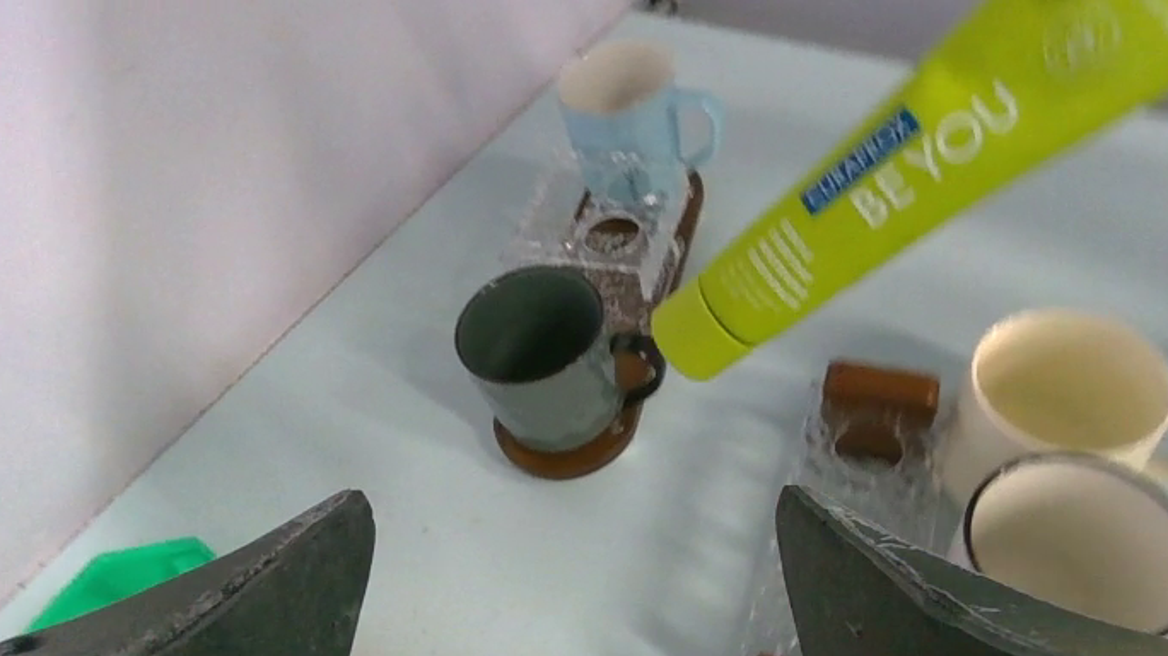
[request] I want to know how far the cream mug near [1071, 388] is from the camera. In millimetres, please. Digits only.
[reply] 411
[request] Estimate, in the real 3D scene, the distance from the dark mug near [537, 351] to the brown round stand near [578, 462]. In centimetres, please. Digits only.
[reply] 8
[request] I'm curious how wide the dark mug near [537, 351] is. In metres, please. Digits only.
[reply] 0.09
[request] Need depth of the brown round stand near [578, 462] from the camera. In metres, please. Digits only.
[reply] 0.47
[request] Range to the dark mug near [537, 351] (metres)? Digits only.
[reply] 0.49
